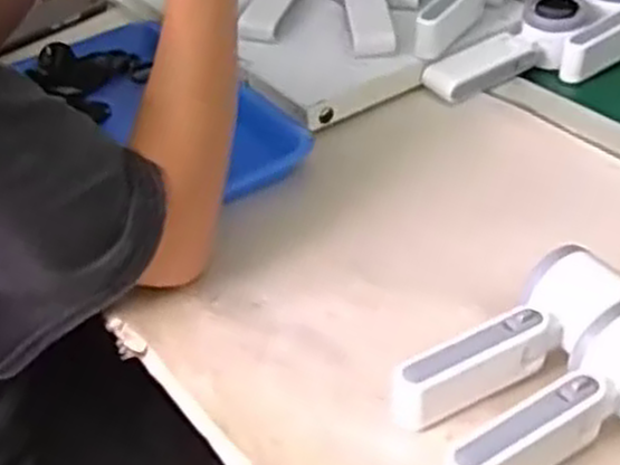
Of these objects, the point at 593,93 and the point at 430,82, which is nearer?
the point at 430,82

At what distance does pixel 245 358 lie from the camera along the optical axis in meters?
0.586

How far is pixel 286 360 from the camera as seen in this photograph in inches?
23.09

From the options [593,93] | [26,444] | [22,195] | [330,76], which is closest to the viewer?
[22,195]

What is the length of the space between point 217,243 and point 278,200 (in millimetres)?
67

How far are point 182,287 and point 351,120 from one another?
24.7 cm

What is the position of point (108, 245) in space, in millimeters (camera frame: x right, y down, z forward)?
(-129, 8, 559)

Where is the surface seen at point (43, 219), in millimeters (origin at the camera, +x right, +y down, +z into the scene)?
(-166, -8, 540)

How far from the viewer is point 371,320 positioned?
618 millimetres

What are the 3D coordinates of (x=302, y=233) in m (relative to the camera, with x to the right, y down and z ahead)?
(-0.007, 0.000, 0.677)

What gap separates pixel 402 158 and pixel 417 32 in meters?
0.140

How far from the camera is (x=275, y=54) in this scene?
32.61 inches

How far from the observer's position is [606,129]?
0.773m

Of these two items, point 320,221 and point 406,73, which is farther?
point 406,73

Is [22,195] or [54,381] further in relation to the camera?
[54,381]

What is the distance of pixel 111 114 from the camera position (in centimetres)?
83.9

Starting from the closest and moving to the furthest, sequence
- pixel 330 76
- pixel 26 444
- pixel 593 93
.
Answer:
pixel 26 444
pixel 330 76
pixel 593 93

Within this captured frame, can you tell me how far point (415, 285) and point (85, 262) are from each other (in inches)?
9.08

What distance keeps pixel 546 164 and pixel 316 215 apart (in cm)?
18.8

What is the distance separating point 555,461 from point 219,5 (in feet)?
1.237

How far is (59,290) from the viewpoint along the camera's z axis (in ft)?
1.905

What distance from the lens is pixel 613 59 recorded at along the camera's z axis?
2.863 feet

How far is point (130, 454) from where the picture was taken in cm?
74.2
